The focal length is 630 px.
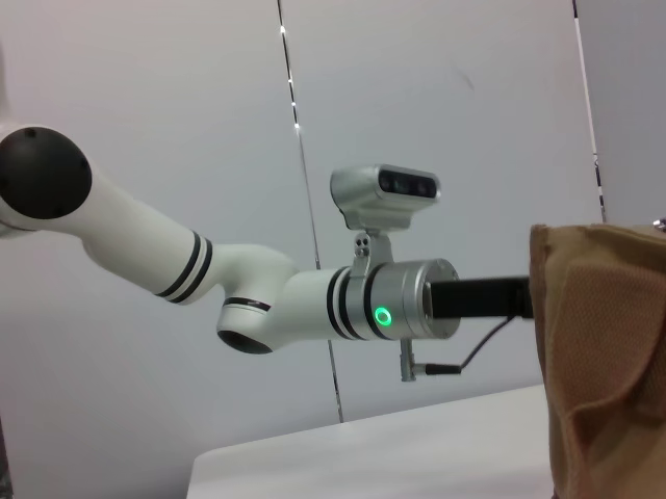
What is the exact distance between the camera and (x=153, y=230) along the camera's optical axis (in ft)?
1.694

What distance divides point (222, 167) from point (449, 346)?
0.405 meters

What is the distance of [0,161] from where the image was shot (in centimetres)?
44.0

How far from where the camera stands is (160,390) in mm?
829

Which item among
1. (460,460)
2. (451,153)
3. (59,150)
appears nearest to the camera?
(59,150)

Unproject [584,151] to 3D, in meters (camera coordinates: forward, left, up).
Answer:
(0.937, -0.360, 0.147)

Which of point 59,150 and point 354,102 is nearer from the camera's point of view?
point 59,150

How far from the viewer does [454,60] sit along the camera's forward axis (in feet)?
2.940

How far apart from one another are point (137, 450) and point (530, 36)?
78.7cm

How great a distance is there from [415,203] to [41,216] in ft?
0.900

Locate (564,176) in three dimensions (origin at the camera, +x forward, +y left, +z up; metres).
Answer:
(0.932, -0.330, 0.110)

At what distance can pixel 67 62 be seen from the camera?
2.637ft

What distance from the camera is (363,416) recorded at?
2.904ft

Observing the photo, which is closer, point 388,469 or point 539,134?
point 388,469

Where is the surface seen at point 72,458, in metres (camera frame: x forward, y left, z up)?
(0.811, 0.341, -0.266)

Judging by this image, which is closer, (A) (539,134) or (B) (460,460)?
(B) (460,460)

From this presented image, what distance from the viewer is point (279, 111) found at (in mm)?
853

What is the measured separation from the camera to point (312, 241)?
2.838ft

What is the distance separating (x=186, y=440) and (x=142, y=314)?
17.7 cm

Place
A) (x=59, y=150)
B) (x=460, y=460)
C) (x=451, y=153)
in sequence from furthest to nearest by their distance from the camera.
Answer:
1. (x=451, y=153)
2. (x=460, y=460)
3. (x=59, y=150)

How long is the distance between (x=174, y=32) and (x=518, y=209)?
534 millimetres

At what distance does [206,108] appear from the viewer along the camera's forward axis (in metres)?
0.835

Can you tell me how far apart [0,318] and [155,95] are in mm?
342
